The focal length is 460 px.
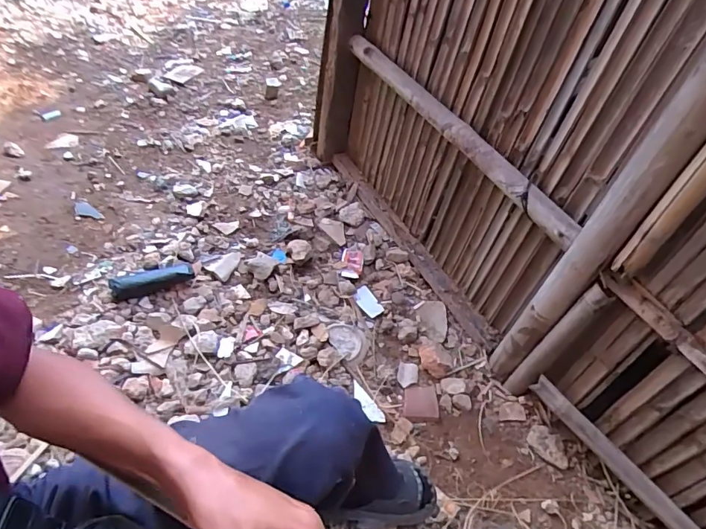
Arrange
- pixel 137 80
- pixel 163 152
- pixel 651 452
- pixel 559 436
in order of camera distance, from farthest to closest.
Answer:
pixel 137 80 → pixel 163 152 → pixel 559 436 → pixel 651 452

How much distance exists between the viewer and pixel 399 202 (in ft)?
5.197

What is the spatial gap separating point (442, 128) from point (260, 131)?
3.217 feet

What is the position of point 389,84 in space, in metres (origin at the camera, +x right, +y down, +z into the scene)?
(0.108, -0.541, 1.382)

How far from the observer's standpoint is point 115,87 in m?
2.110

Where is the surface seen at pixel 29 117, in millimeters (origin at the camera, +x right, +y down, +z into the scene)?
(-1294, -590, 1838)

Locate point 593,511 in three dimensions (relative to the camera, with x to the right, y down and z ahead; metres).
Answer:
(0.548, 0.562, 1.047)

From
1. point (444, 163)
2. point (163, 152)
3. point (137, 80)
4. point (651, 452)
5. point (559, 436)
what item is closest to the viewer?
point (651, 452)

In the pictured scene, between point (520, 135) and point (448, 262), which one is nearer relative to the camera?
point (520, 135)

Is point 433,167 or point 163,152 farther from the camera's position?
point 163,152

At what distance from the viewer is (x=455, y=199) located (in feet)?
4.377

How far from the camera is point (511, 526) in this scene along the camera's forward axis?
0.998 metres

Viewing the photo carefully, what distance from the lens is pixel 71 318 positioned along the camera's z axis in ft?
3.851

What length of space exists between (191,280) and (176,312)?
10.3cm

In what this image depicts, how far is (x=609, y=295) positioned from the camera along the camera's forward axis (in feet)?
3.073

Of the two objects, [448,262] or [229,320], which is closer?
[229,320]

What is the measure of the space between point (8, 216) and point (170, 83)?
104.1 cm

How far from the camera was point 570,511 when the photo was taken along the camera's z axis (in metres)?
1.042

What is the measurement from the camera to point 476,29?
42.91 inches

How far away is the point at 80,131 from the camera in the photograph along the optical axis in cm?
182.1

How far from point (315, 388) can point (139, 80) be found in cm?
211.4

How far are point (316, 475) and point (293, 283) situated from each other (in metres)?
0.900

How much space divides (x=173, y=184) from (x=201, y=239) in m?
0.309
